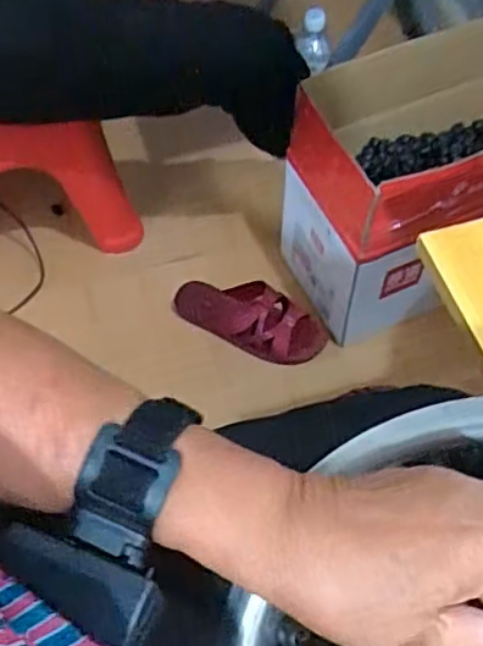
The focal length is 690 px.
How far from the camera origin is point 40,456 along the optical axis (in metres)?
0.270

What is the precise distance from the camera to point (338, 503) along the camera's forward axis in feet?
0.895

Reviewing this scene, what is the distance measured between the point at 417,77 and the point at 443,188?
23.8cm

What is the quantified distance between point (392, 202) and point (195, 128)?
489 mm

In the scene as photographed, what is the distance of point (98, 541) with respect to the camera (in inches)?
10.83

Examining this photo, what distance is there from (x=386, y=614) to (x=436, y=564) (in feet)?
0.090

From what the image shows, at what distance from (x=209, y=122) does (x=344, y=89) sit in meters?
0.314

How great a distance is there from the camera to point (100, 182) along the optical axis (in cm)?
100.7

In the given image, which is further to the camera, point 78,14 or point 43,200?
point 43,200

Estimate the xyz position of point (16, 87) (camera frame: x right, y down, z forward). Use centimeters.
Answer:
(-27.4, -27.8, 87.1)

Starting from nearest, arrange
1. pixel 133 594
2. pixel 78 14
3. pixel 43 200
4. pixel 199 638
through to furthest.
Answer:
pixel 133 594, pixel 199 638, pixel 78 14, pixel 43 200

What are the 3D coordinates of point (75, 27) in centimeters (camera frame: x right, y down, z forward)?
(-20.0, -34.6, 86.8)

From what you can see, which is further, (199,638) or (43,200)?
(43,200)

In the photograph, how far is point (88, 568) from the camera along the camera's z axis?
269 millimetres

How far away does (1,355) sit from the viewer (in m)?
0.275

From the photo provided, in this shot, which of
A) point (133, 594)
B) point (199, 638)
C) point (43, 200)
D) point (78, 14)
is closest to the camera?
point (133, 594)

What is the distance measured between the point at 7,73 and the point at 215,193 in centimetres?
44.6

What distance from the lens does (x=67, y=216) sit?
3.820 feet

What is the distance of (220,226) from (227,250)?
0.164 feet

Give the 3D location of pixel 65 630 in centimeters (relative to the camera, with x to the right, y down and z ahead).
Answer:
(-7.3, 12.9, 27.3)

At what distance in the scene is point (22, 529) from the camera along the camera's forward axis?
282 mm

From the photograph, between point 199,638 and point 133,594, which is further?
point 199,638

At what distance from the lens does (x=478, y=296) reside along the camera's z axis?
0.463 m
